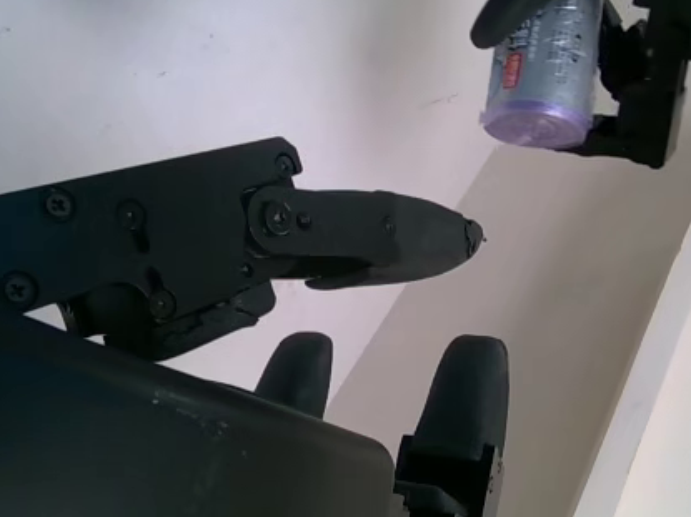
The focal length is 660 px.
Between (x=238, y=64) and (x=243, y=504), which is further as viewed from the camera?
(x=238, y=64)

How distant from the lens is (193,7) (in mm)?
294

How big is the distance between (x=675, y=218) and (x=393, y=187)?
0.574 metres

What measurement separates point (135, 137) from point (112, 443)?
0.250m

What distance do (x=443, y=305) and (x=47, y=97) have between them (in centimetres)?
72.3

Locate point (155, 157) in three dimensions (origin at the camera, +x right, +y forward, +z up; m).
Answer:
(-0.088, 0.304, 0.047)

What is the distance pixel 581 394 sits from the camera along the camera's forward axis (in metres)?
0.814

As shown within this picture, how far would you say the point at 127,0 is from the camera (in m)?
0.263

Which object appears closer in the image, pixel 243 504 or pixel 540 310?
pixel 243 504

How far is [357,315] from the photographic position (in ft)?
1.940

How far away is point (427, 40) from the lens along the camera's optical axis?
50.6 centimetres

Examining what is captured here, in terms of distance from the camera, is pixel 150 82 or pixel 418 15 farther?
pixel 418 15

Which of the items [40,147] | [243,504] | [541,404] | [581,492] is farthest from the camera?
[541,404]

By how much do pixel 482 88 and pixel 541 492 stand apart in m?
0.466

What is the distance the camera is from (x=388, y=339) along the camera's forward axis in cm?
89.4

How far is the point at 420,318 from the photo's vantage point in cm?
90.9

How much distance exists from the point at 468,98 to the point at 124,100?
41.3 centimetres

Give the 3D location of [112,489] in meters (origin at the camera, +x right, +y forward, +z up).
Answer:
(-0.021, 0.060, -0.021)

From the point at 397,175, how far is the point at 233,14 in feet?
0.822

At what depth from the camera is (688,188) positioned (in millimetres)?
954

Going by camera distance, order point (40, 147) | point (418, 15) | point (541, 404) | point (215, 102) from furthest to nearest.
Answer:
point (541, 404), point (418, 15), point (215, 102), point (40, 147)

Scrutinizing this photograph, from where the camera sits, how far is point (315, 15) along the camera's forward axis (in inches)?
14.70

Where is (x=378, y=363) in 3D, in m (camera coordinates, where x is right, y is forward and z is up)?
(0.045, 0.880, -0.141)
